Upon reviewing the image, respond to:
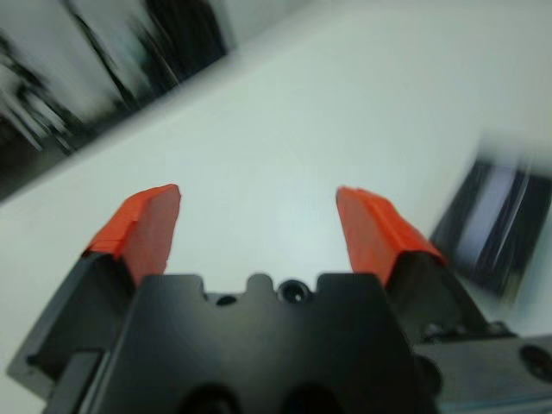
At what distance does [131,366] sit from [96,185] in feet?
1.562

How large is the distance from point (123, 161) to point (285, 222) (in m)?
0.364

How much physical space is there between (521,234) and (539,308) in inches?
1.84

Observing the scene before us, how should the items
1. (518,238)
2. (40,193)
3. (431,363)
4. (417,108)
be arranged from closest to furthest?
(431,363) < (518,238) < (417,108) < (40,193)

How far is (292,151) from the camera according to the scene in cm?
34.1

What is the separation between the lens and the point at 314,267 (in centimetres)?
21.3

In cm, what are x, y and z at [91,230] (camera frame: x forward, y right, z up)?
(34.3, -22.2, -1.8)

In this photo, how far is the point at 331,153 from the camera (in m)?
0.314

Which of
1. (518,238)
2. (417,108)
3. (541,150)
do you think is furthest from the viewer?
(417,108)

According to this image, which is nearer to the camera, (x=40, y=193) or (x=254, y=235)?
(x=254, y=235)

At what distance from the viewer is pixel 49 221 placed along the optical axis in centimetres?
39.7

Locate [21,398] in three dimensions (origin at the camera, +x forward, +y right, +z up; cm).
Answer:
(20.1, -19.3, -14.7)

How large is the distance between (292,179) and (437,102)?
0.210 metres

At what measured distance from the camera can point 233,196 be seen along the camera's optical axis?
1.019 feet

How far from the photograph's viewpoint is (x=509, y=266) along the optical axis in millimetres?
158

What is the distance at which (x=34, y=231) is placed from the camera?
0.385 metres

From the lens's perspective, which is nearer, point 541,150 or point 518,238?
point 518,238

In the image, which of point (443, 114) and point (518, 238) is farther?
point (443, 114)

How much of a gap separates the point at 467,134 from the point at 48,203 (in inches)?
23.89

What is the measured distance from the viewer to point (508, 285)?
0.155 metres

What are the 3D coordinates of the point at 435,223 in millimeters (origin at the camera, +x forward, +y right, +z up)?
(209, 142, -5)

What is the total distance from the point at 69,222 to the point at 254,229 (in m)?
0.295

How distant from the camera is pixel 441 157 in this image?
0.258 meters
